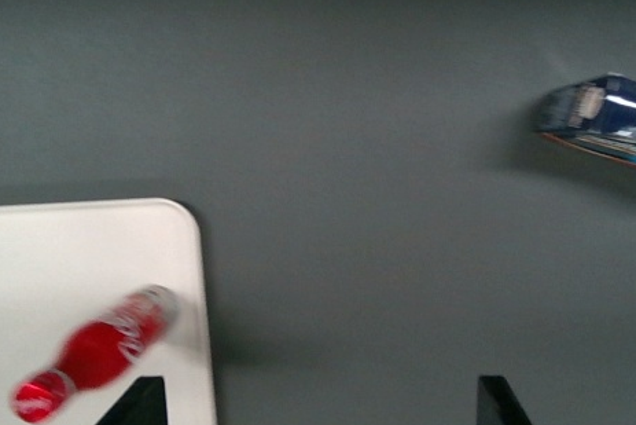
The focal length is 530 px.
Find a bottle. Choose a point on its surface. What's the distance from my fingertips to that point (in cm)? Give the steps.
Where the fingertips would meet: at (316, 386), depth ≈ 15.5 cm
Bottle: at (103, 347), depth ≈ 38.1 cm
Forward = object depth - fingertip depth = 38.1 - 15.5 = 22.6 cm
Right of the fingertips ≈ -16.8 cm
Down from the fingertips ≈ 5.0 cm
Straight-line distance = √(forward² + right² + down²) = √(22.6² + (-16.8)² + 5.0²) = 28.6 cm
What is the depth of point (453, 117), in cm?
48.6
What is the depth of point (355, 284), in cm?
50.3
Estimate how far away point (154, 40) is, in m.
0.480
